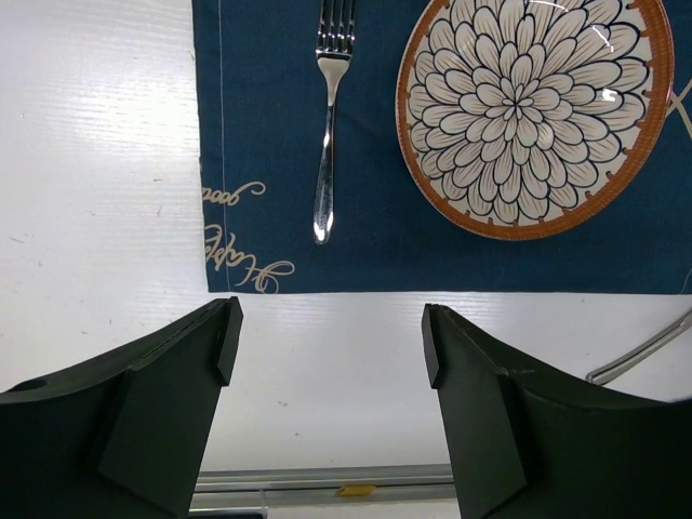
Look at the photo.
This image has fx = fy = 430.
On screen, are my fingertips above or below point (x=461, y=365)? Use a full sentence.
The fingertips appear above point (x=461, y=365) in the image.
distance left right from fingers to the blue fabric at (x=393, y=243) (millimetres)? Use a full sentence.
Compared with the fingertips, the blue fabric at (x=393, y=243) sits off to the side by 45 millimetres to the right.
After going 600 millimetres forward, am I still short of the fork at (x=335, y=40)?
No.
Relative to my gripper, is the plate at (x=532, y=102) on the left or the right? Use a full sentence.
To line up with the plate at (x=532, y=102), the gripper must shift right.
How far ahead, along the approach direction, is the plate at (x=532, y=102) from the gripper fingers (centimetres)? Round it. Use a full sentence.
Only counting the approach direction, the plate at (x=532, y=102) is forward of the fingertip plane by 23 centimetres.
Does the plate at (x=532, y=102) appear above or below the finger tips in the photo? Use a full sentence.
In the photo, the plate at (x=532, y=102) is above the finger tips.
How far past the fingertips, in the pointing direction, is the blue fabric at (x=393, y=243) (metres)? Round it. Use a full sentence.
In the pointing direction, the distance still to close between the jaws and the blue fabric at (x=393, y=243) is 0.16 metres.
